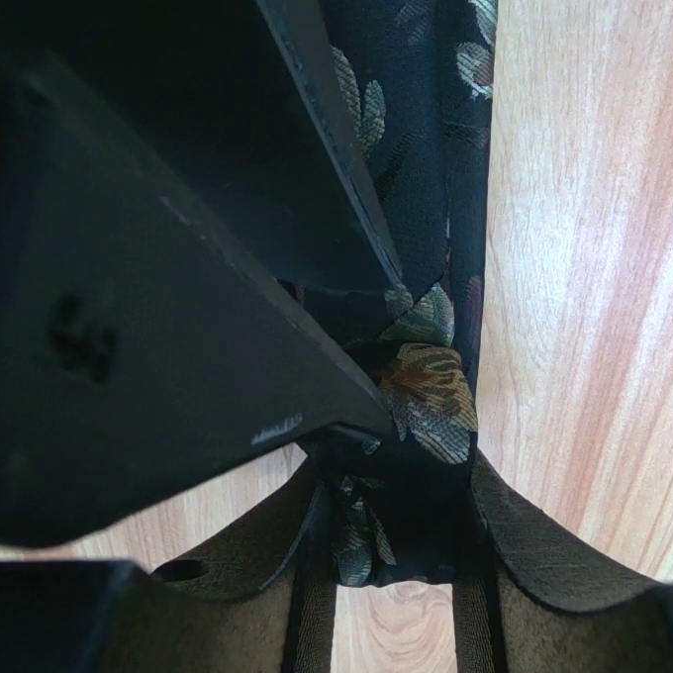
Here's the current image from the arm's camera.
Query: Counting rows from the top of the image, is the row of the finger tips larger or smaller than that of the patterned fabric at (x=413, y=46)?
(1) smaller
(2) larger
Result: 2
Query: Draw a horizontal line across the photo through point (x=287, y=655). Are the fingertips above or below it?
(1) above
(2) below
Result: 1
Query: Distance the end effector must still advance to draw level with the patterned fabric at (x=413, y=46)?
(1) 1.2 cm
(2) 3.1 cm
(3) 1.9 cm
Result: 2
